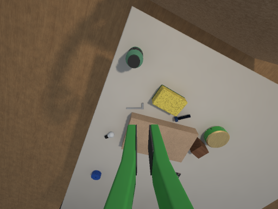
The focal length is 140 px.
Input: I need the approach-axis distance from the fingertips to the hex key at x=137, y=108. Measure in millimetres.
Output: 358 millimetres.
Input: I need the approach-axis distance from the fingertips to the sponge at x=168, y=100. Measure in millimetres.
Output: 322 millimetres.
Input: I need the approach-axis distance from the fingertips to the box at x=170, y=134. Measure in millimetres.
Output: 319 millimetres.
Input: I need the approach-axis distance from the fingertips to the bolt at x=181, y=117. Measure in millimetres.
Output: 345 millimetres.
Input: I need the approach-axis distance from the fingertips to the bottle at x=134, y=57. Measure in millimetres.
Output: 269 millimetres.
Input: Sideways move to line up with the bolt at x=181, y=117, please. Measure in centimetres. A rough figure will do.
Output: Right 16 centimetres.
